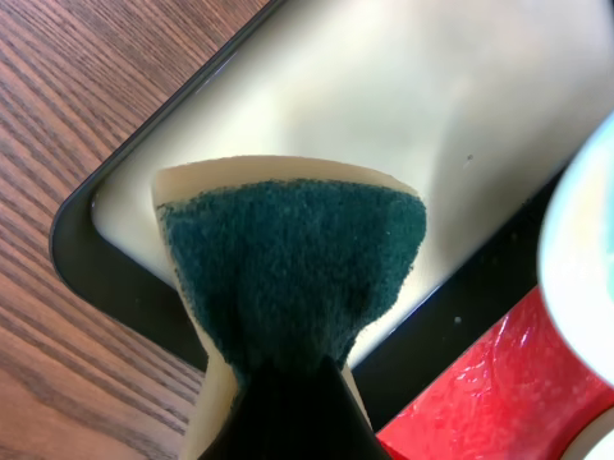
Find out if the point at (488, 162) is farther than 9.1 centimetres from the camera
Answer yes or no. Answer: yes
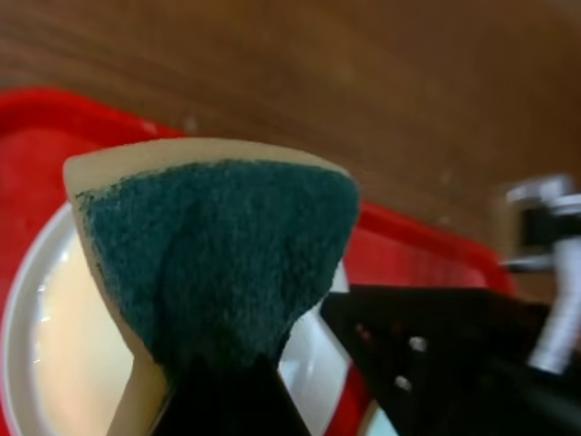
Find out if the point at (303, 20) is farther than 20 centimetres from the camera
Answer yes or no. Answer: yes
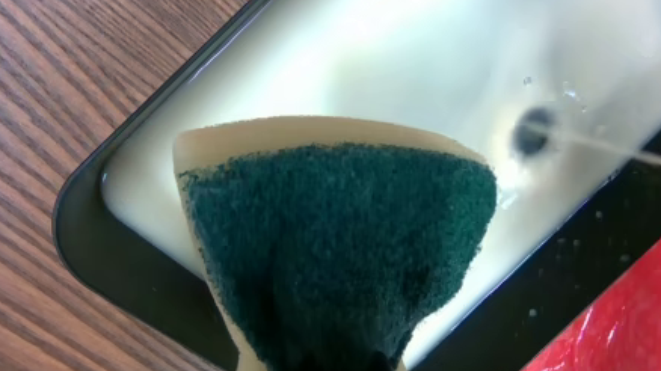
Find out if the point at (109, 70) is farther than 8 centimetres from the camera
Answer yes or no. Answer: yes
